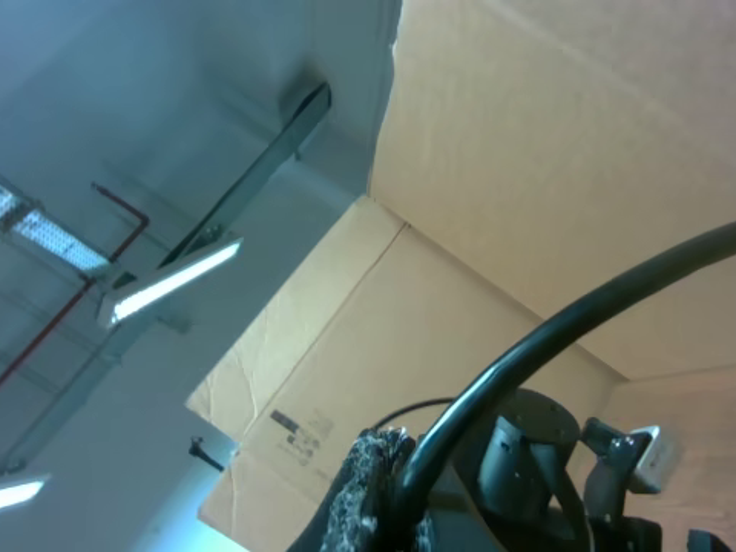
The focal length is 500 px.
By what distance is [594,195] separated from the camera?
685 mm

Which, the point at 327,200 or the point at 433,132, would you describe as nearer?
the point at 433,132

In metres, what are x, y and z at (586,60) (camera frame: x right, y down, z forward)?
(0.239, -0.235, 0.521)

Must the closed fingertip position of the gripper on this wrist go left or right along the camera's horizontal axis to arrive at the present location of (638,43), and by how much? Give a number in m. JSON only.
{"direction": "right", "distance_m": 0.262}

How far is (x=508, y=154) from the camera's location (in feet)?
2.398

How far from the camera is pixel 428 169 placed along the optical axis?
925 millimetres

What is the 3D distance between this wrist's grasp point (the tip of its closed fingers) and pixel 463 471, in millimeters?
231

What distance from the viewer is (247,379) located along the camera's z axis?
122.5 cm

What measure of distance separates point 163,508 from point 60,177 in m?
2.608

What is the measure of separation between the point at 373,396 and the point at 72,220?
323.6 centimetres

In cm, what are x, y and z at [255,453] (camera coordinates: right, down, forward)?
(-25.5, 40.7, 117.1)

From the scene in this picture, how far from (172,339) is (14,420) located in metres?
1.232

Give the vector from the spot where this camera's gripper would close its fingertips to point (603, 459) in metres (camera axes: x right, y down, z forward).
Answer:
(0.175, 0.109, 0.278)

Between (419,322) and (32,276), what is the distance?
138.95 inches

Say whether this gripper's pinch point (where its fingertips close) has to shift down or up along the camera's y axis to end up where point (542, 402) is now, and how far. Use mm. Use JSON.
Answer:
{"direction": "down", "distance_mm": 48}

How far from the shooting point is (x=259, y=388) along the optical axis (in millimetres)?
1218

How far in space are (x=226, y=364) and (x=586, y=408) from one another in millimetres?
890

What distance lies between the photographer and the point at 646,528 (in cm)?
31.4

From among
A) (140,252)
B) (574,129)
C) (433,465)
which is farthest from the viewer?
(140,252)

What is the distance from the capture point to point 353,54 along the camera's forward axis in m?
3.461

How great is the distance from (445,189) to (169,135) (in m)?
3.508

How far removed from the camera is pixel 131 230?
3956 millimetres

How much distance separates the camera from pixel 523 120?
0.654 metres

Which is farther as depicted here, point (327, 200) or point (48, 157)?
point (327, 200)

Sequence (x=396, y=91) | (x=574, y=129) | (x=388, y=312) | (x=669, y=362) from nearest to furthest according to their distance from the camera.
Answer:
(x=574, y=129)
(x=396, y=91)
(x=669, y=362)
(x=388, y=312)

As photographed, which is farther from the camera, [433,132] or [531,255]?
[531,255]

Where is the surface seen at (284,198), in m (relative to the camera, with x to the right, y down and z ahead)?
(-0.744, -0.704, 4.615)
